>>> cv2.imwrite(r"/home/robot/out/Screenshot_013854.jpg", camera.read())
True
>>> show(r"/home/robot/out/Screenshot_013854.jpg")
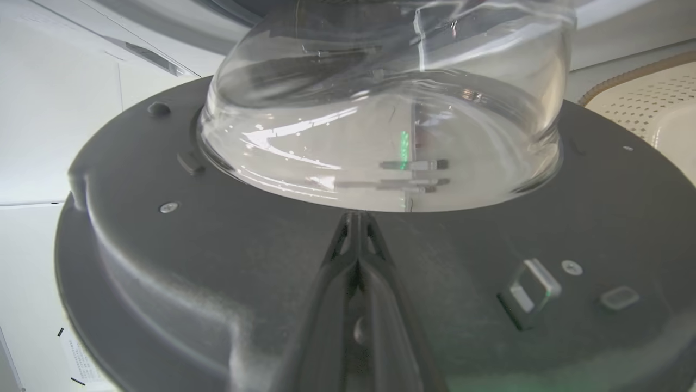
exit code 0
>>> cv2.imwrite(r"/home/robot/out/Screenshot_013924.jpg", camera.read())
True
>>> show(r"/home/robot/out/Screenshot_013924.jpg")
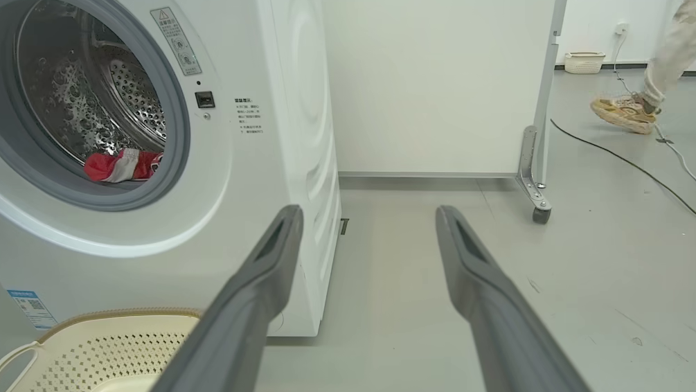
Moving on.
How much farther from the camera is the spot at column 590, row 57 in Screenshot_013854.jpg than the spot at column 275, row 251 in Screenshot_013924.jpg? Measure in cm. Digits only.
27.4

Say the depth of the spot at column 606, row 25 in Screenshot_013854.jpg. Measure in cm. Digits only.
27.1

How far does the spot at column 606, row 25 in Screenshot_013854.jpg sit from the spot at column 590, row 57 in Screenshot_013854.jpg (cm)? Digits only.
10.8

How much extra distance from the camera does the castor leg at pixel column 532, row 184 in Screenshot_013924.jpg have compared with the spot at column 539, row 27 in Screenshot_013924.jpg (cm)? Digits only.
18.3

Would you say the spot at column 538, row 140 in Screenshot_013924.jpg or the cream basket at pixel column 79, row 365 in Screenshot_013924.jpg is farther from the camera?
spot at column 538, row 140 in Screenshot_013924.jpg

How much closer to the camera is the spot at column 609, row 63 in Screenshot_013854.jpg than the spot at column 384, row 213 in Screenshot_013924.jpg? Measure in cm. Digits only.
66.1

